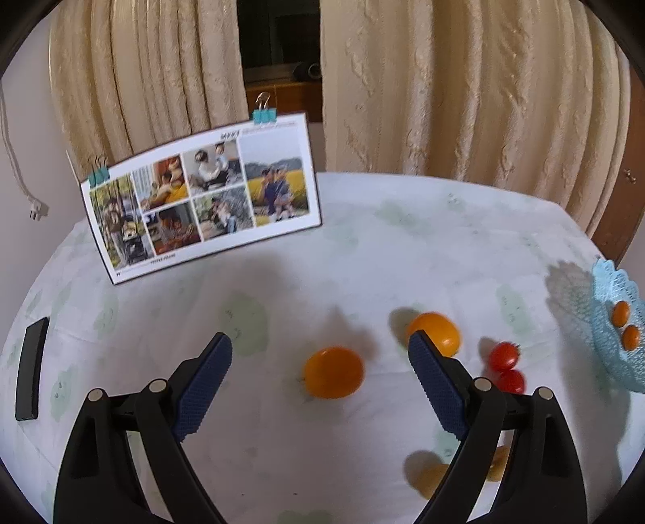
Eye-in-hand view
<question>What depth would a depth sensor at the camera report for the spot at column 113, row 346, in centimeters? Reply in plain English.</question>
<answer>From the lens, the spot at column 113, row 346 is about 18.2 cm away.</answer>
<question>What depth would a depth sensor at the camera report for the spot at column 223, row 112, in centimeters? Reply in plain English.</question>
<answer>The spot at column 223, row 112 lies at roughly 43.3 cm from the camera.</answer>
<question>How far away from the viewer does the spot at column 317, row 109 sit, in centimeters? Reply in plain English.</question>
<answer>From the lens, the spot at column 317, row 109 is about 54.2 cm away.</answer>
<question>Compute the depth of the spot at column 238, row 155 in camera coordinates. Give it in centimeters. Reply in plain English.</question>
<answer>By my estimate, the spot at column 238, row 155 is 24.3 cm from the camera.</answer>
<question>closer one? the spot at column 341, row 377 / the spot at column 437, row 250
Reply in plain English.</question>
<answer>Looking at the spot at column 341, row 377 and the spot at column 437, row 250, the camera sits closer to the spot at column 341, row 377.</answer>
